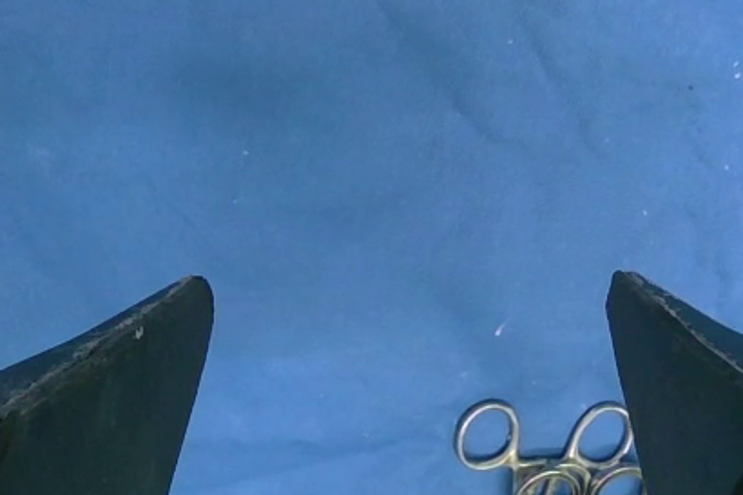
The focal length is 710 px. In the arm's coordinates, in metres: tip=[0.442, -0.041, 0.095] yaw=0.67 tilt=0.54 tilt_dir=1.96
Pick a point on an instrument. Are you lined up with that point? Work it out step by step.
Instrument: pixel (557, 494)
Going straight down, the gripper lands at: (381, 168)
Error right in the picture ≈ 0.066 m
Error up in the picture ≈ -0.138 m
Picture right, in the arm's axes = (cos(yaw), sin(yaw)) = (cos(0.67), sin(0.67)) = (0.784, 0.621)
Picture up, in the arm's axes = (-sin(yaw), cos(yaw)) = (-0.621, 0.784)
Move = error right × picture right + error up × picture up = 0.066 × (0.784, 0.621) + (-0.138) × (-0.621, 0.784) = (0.137, -0.067) m
New position = tip + move = (0.442, -0.041) + (0.137, -0.067) = (0.579, -0.108) m
Length of the move = √(0.137² + (-0.067)²) = 0.153 m
Lined up (within 0.02 m)? 0.153 ≥ 0.02, so no
